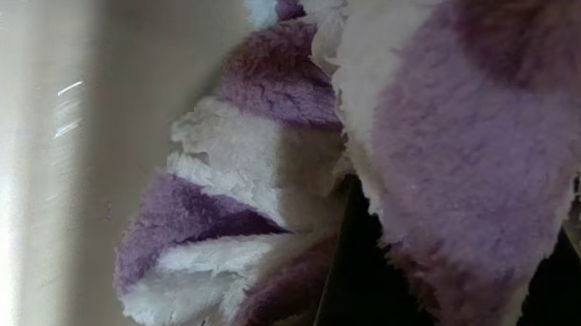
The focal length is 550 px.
Find the depth of the spot at (22, 243). Tell me briefly. The depth is 0.176 m.
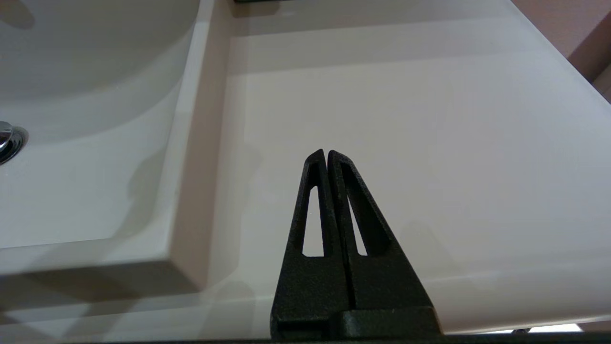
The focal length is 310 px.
Find the depth of the spot at (473, 264). Tell me briefly. The depth is 0.218 m.
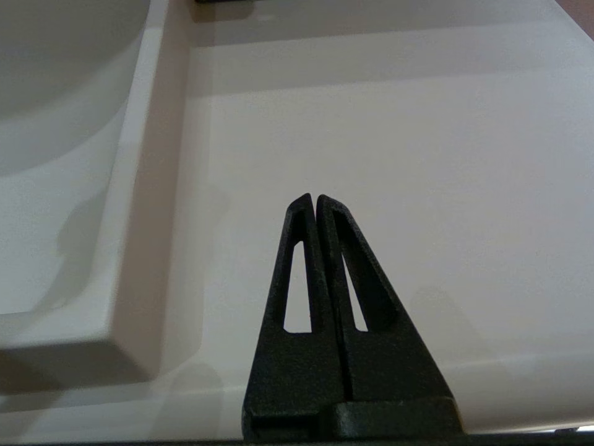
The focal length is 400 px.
Find the depth of the spot at (528, 94). Tell me briefly. The depth is 0.335 m.
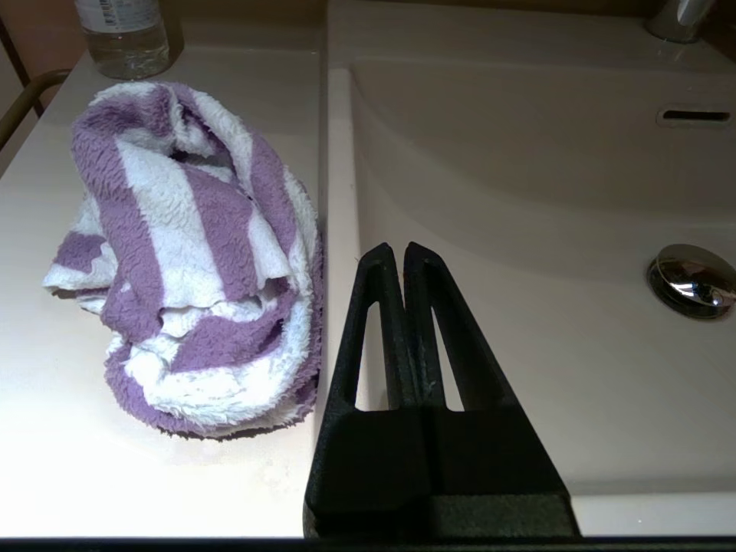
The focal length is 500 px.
Find the depth of the spot at (652, 381). Tell me briefly. The depth is 0.304 m.
